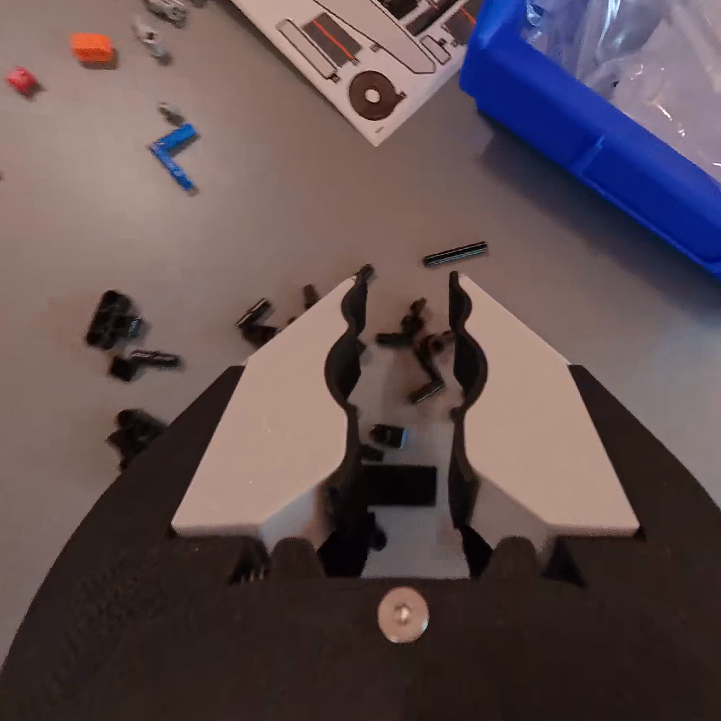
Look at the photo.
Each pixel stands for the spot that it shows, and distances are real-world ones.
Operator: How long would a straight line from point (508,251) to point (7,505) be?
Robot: 0.226 meters
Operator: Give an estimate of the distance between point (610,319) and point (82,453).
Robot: 0.234 meters
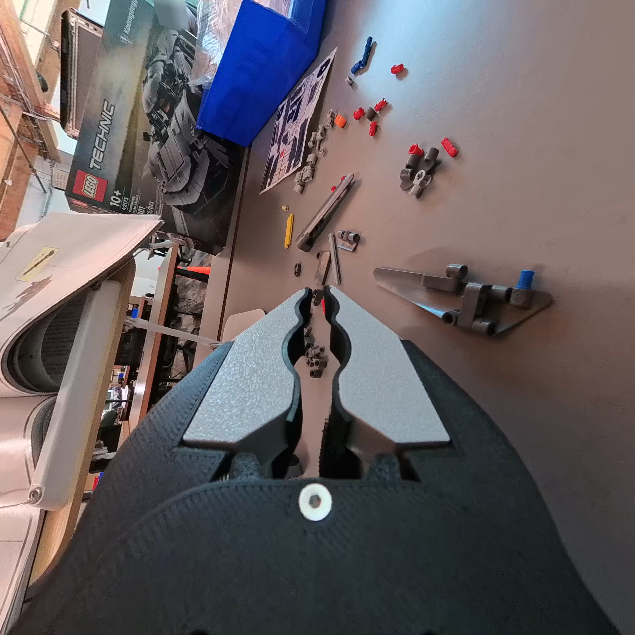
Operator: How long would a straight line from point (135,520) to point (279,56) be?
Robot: 0.504 meters
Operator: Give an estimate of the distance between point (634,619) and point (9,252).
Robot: 0.582 meters
